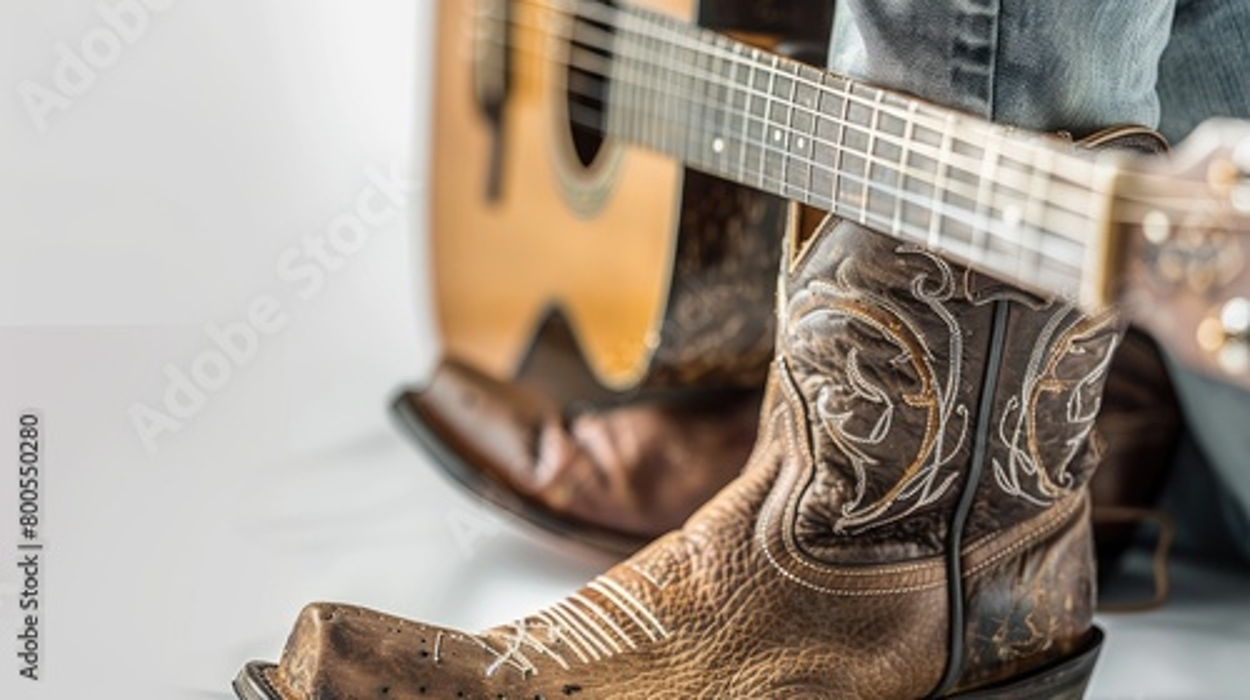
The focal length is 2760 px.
Please tell me the depth of the brown leather boot at x=583, y=453 as seen from the camera. 1.31 metres
